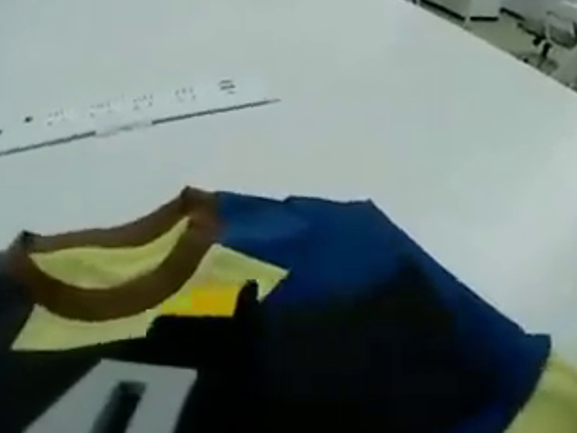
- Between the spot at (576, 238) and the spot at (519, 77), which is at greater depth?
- the spot at (519, 77)
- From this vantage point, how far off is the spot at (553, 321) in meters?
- ~0.195 m
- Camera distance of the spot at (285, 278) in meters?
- ~0.214 m
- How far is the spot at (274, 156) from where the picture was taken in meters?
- ~0.299 m
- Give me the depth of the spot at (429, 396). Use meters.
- ~0.166 m
